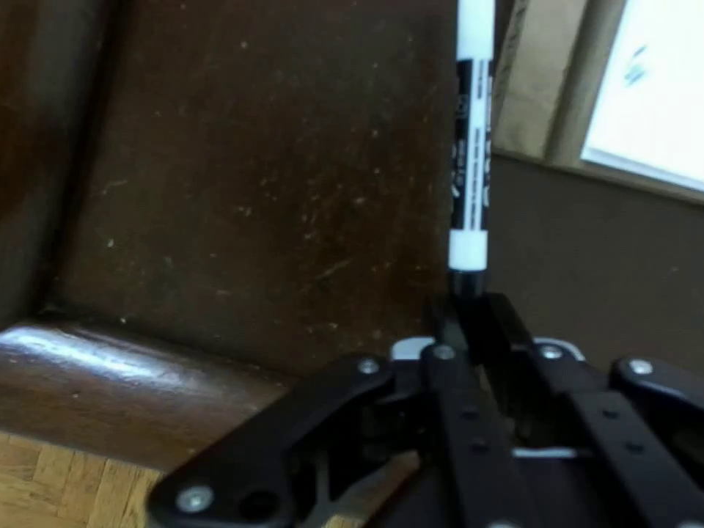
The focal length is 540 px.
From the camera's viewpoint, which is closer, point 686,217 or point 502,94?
point 502,94

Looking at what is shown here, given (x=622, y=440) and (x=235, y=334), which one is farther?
(x=235, y=334)

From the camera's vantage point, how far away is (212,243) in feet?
0.629

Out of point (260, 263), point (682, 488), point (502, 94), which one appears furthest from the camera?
point (260, 263)

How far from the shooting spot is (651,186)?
0.593ft

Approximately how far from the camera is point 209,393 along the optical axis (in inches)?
7.44

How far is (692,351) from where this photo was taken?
0.689 feet

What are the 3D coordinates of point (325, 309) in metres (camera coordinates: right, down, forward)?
(-0.010, 0.017, 0.198)

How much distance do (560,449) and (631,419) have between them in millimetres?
14

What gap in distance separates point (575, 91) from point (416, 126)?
0.053 m

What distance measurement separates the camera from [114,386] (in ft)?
0.591

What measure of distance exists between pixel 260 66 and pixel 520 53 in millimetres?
85

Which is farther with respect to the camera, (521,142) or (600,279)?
(600,279)

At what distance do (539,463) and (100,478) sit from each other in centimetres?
100.6

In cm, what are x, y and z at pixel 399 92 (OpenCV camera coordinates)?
(1.6, -6.0, 18.6)

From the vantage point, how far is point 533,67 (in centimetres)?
17.0

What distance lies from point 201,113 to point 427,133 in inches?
3.06

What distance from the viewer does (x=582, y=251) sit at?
0.656 feet

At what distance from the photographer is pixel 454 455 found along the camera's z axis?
85 mm

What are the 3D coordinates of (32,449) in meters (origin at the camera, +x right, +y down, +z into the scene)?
(-0.529, 0.307, 0.907)

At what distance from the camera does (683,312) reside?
0.207 m

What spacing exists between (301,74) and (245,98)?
0.068 feet

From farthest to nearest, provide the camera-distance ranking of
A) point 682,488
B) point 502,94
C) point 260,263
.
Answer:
point 260,263 → point 502,94 → point 682,488
